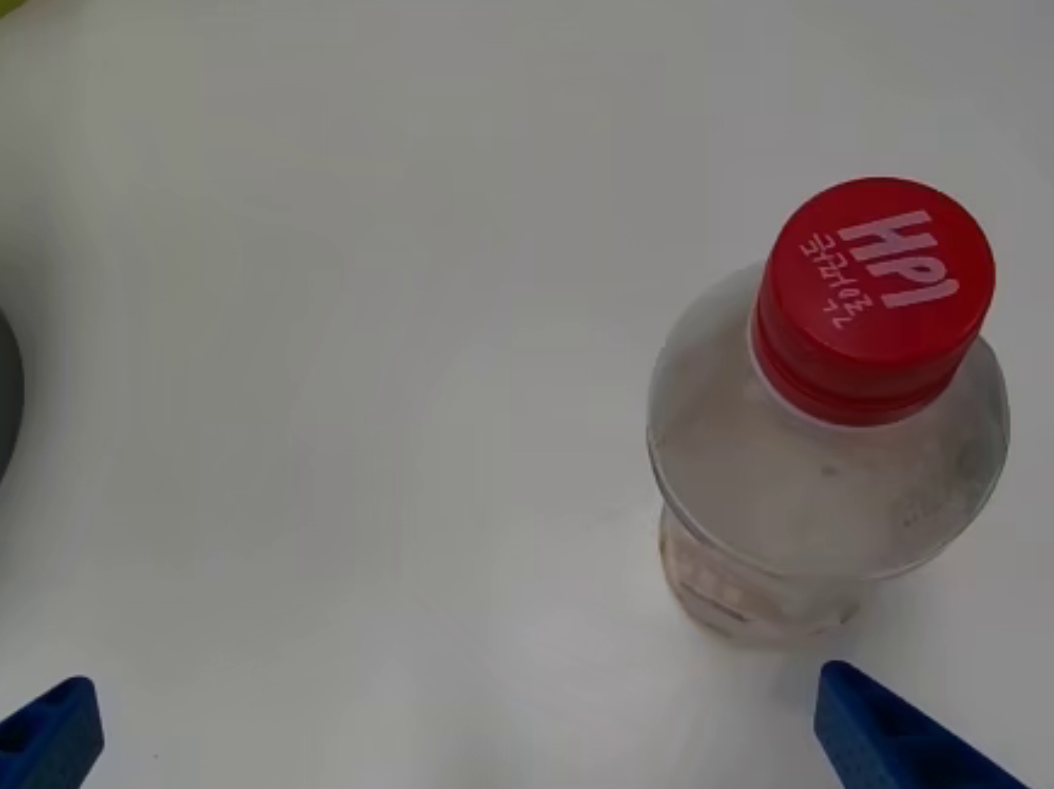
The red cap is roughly 0.029 m across.
